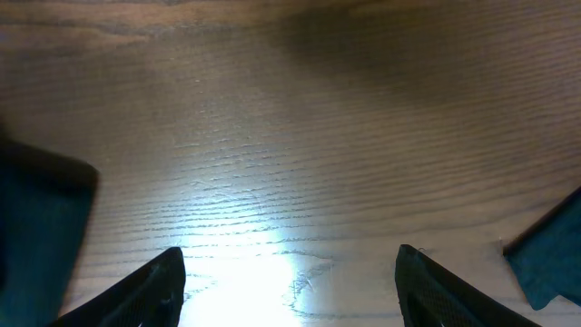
From this vantage point, how far off is the dark fabric at <543, 255>? A rough figure will do. Tell me briefly.
0.23 m, roughly.

What lateral correction lines the TCP up with the dark fabric at <543, 255>? A rough figure will do. Tell me briefly.
I'd say 0.20 m to the right.

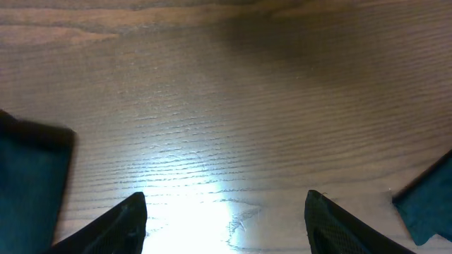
From this vantage point, how far off is the dark fabric at <35, 154>? A rough figure will do. Tell me briefly.
0.21 m, roughly.

What lateral correction lines the TCP up with the dark fabric at <35, 154>? A rough figure will do. Tell me briefly.
I'd say 0.18 m to the left.

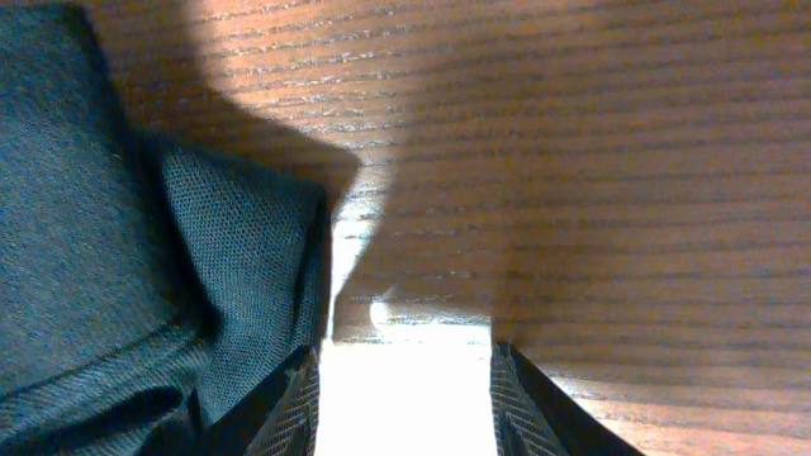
From this vantage point, how far off is the dark fabric at <161, 246>? A rough figure will do. Tell me briefly.
0.09 m, roughly.

What lateral correction lines the TCP up with the dark fabric at <161, 246>? A rough figure will do. Tell me briefly.
I'd say 0.05 m to the left.

